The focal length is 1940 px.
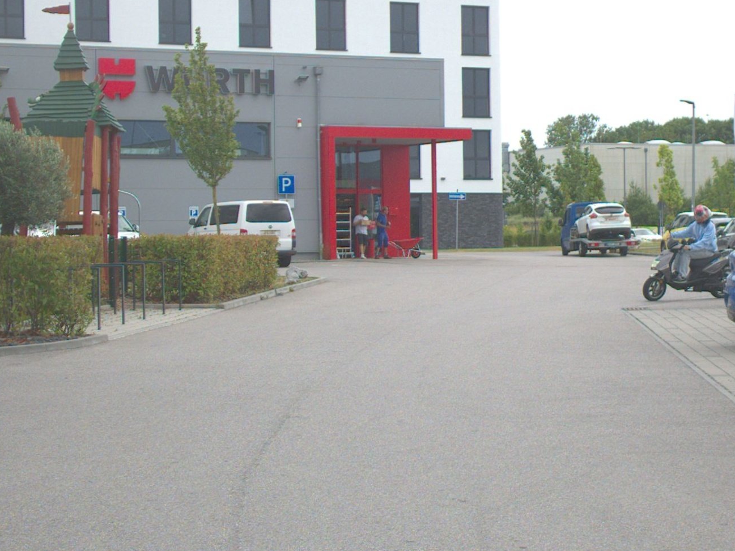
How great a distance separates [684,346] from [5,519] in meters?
14.1

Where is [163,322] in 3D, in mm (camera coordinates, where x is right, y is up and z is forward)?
(-2774, -634, 26472)

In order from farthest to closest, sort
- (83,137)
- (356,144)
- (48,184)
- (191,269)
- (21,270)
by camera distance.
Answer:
(356,144)
(83,137)
(191,269)
(48,184)
(21,270)

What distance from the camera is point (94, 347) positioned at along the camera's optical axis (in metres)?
21.9

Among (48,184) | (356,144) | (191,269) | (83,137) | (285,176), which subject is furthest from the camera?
(356,144)

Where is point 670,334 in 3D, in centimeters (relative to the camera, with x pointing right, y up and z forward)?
(393, -76, 2517)

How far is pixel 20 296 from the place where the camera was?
22.7 m

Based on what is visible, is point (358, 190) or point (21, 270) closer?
point (21, 270)

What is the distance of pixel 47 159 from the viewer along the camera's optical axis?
2970 cm

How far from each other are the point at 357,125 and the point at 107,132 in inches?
1092

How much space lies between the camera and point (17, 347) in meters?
21.8

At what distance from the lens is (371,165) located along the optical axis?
68847 mm

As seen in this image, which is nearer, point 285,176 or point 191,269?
point 191,269

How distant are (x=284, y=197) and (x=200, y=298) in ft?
84.9

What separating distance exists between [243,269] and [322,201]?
30.4 metres

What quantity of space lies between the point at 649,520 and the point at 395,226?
56.2 metres

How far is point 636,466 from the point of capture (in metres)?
12.4

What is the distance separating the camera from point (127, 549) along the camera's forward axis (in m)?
9.10

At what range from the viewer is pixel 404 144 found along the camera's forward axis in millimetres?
69320

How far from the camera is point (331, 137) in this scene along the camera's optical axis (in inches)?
2509

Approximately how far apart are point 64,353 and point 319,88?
4305 cm

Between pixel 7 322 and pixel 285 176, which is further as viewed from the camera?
pixel 285 176

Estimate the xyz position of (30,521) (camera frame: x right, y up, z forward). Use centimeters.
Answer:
(-173, -126, 1002)
